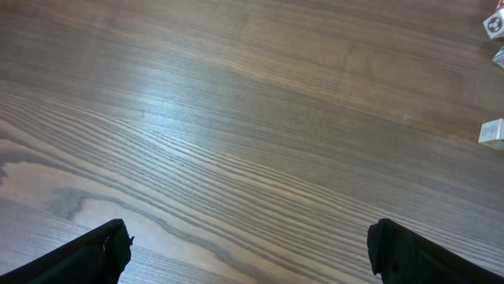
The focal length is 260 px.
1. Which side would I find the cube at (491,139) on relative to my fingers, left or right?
right
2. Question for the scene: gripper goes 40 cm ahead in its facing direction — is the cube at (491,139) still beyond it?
Nope.
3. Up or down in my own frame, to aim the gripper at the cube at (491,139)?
Down.
